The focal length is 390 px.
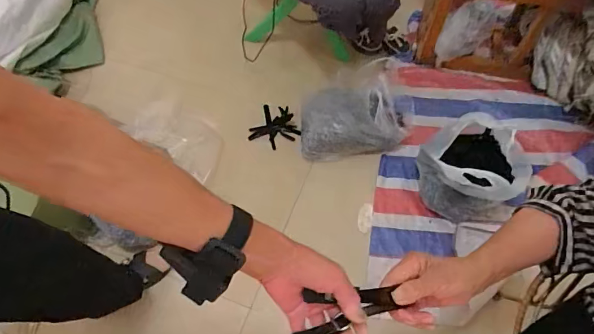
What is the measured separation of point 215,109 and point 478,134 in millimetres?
810

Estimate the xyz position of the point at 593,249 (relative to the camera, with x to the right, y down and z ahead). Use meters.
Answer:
(0.387, 0.107, 0.515)

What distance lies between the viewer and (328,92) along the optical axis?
3.904 ft

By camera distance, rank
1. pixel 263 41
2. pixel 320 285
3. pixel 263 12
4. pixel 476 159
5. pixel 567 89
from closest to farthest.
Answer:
1. pixel 320 285
2. pixel 476 159
3. pixel 567 89
4. pixel 263 41
5. pixel 263 12

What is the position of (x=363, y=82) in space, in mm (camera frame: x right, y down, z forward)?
(196, -251, 1168)

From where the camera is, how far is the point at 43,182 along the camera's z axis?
9.60 inches

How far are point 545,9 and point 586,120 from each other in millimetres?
347

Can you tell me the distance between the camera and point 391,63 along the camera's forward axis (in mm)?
1311

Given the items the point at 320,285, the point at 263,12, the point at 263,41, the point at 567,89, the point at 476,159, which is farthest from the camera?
the point at 263,12

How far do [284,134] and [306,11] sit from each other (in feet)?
1.791

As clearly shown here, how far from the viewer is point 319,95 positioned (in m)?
1.192

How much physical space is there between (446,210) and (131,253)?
81.6cm

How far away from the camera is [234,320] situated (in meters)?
0.932

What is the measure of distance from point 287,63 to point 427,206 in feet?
2.142

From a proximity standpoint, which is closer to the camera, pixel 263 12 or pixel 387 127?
pixel 387 127

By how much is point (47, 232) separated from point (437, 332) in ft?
2.722

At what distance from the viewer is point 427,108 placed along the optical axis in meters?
1.239

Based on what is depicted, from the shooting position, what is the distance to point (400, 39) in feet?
4.352

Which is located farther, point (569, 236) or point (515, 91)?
point (515, 91)

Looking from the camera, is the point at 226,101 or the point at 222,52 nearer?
the point at 226,101

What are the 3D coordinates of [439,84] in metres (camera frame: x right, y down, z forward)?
(0.467, -0.272, 1.297)

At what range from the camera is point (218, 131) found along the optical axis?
125.5 cm

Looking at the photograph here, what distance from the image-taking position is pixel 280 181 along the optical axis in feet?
3.831
